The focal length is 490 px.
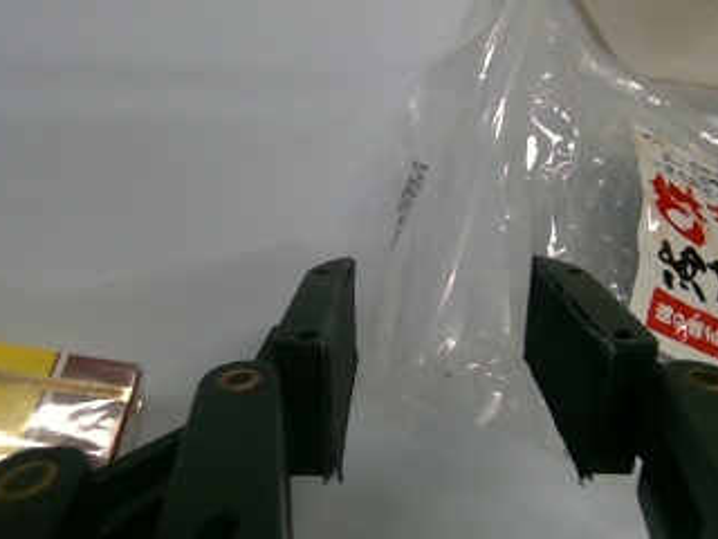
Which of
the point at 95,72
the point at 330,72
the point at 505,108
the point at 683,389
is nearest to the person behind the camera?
the point at 683,389

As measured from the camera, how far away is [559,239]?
161mm

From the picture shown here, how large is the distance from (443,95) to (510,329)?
9.1 cm

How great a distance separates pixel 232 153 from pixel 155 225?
0.03m

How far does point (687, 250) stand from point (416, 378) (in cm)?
10.2

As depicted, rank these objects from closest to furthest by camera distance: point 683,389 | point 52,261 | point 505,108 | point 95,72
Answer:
point 683,389
point 52,261
point 95,72
point 505,108

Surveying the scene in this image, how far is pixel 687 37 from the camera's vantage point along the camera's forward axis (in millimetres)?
205

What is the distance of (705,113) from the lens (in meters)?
0.25

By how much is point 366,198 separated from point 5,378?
3.75 inches

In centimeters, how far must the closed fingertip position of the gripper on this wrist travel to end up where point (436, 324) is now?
2.2

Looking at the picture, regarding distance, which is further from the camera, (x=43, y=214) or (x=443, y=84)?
(x=443, y=84)

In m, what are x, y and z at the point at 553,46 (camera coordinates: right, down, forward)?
(0.090, -0.103, 0.218)

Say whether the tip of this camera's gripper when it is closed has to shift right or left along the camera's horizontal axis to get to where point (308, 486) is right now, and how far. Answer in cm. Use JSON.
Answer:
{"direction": "left", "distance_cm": 2.8}

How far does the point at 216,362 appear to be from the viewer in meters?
0.11

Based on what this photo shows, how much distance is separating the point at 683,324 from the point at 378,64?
0.13 metres

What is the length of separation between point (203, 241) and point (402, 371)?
2.31 inches

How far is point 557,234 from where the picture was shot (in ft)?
0.53

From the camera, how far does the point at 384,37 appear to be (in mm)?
180

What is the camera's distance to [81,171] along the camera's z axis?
11.8 centimetres

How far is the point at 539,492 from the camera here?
121mm

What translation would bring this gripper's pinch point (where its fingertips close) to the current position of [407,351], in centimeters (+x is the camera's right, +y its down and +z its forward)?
(-0.5, 1.4, 1.4)

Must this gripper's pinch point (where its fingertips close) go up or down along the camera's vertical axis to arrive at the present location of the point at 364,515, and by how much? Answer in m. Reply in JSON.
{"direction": "down", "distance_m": 0.046}

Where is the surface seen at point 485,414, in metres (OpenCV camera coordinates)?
(0.033, 0.038, 0.126)

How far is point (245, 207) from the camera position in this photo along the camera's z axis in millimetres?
129

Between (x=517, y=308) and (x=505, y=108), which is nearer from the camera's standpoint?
(x=517, y=308)

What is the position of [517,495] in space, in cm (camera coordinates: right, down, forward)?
(4.0, 5.6, 11.9)

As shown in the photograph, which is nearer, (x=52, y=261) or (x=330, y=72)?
(x=52, y=261)
